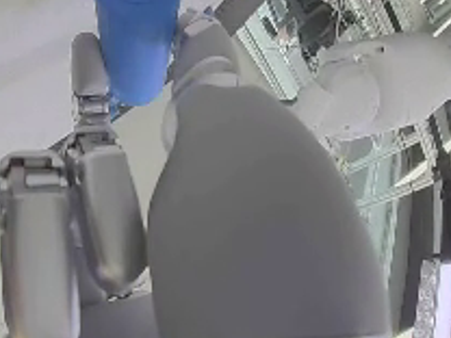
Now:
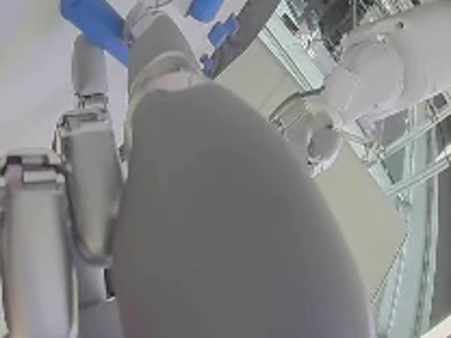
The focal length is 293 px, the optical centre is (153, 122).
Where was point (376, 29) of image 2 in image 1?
[355, 49]
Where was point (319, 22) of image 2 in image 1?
[299, 31]
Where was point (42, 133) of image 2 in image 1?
out of view
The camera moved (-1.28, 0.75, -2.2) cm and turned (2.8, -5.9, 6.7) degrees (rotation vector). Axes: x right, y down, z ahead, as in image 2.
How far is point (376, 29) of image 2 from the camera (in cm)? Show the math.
Same point in image 1: (355, 49)
Lens distortion: too large to triangulate
Depth by eye ≈ 33.2 cm
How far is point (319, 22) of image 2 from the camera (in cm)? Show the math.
Same point in image 1: (299, 31)
Lens distortion: too large to triangulate
Depth by eye ≈ 155.3 cm
